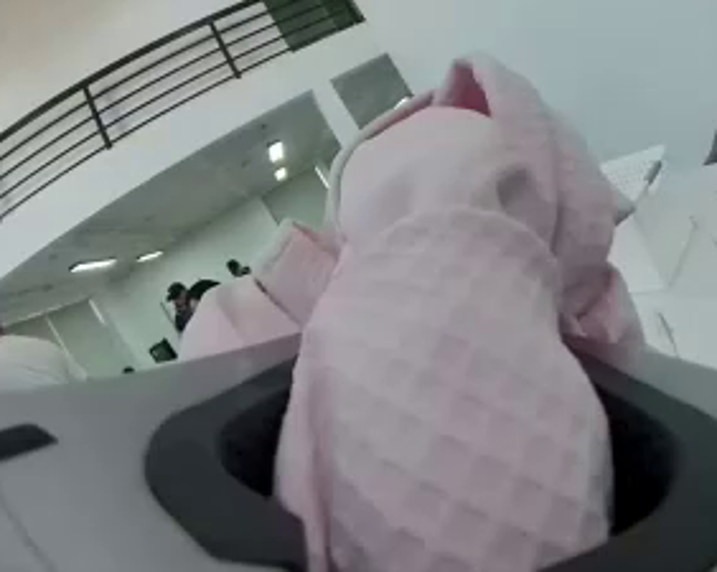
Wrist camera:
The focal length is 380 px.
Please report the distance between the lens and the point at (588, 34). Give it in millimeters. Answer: 1600
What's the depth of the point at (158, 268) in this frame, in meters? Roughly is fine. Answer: 8.41
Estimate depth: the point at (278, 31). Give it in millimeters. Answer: 3902
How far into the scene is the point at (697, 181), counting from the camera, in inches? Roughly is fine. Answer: 31
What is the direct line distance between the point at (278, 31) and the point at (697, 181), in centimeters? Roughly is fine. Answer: 455
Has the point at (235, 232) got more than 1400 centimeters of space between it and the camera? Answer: No
